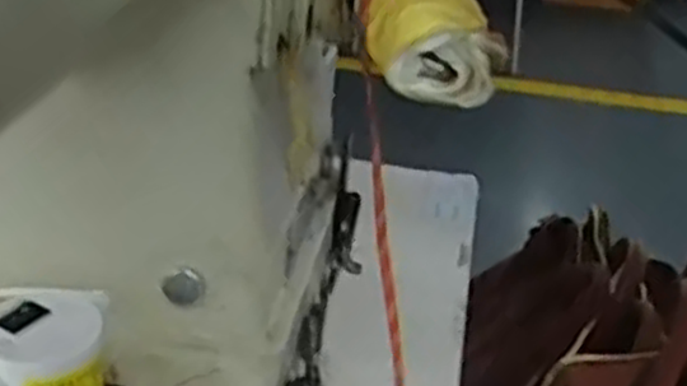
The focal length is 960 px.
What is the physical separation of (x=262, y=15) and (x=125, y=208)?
0.088 meters

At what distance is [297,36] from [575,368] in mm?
301

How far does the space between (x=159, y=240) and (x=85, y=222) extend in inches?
1.02

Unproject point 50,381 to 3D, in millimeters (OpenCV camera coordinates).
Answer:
(-85, 55, 284)

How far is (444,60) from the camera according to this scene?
28.6cm

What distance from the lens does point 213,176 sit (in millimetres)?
315

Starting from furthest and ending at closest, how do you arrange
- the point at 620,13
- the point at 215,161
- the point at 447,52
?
the point at 620,13
the point at 215,161
the point at 447,52

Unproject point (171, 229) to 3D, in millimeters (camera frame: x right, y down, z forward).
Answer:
(-58, 12, 326)

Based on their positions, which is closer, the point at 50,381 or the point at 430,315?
the point at 50,381

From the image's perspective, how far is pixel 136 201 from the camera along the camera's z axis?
1.065ft

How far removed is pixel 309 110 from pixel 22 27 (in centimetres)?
19.6

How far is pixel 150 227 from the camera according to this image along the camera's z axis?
1.074 ft

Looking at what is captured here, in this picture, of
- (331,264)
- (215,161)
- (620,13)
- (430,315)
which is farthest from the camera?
(430,315)

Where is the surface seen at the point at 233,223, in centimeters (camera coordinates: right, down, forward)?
(-3.7, 1.0, 32.0)

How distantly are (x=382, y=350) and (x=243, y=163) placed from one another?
0.923ft

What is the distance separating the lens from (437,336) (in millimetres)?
601

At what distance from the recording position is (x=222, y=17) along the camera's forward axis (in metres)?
0.279

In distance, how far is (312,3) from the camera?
320 millimetres

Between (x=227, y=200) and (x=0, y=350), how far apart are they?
3.24 inches

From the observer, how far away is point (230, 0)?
27.4 centimetres

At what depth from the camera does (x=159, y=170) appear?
0.318 meters

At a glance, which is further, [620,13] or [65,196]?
[620,13]

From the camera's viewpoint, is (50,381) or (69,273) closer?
(50,381)
